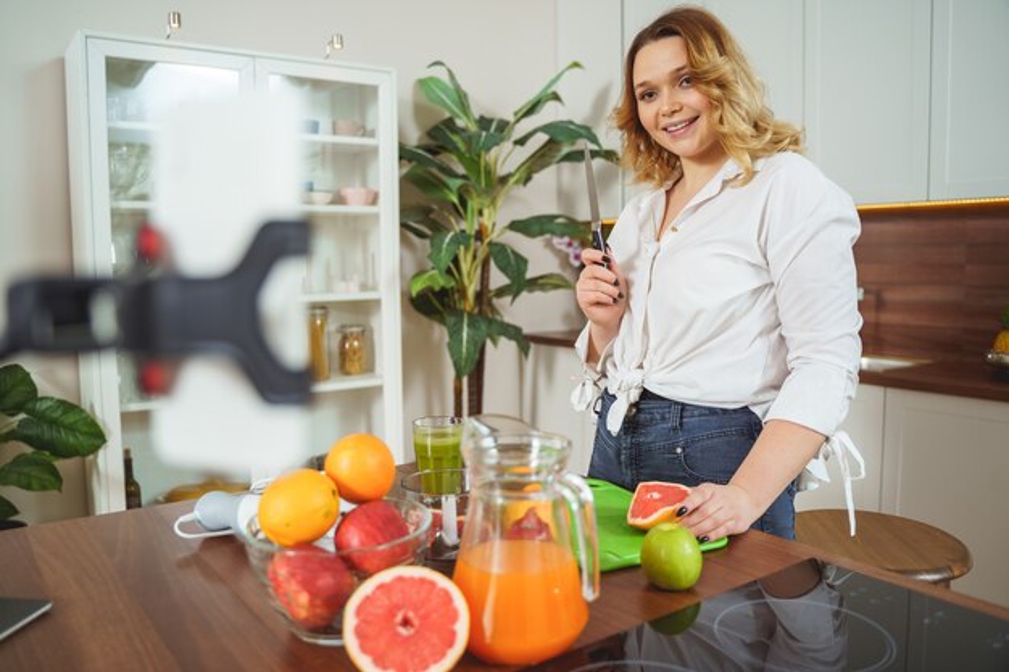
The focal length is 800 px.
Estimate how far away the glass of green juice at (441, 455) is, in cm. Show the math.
Endpoints: (436, 416), (439, 495)
Physical size ≈ 11.4 cm
Apparent size = √((439 - 436)² + (495 - 416)²) = 79 px
Depth = focal length · physical size / apparent size = 800 · 11.4 / 79 = 115.4 cm
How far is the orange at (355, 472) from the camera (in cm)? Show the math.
Endpoints: (323, 468), (396, 468)
Physical size ≈ 7.4 cm
Apparent size = 396 - 323 = 73 px
Depth = focal length · physical size / apparent size = 800 · 7.4 / 73 = 81.1 cm
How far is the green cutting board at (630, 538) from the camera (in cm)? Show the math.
Endpoints: (598, 539), (728, 539)
Physical size ≈ 16.6 cm
Apparent size = 728 - 598 = 130 px
Depth = focal length · physical size / apparent size = 800 · 16.6 / 130 = 102.2 cm
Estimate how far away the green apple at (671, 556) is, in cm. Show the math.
Endpoints: (671, 521), (671, 591)
Physical size ≈ 7.5 cm
Apparent size = 591 - 521 = 70 px
Depth = focal length · physical size / apparent size = 800 · 7.5 / 70 = 85.7 cm
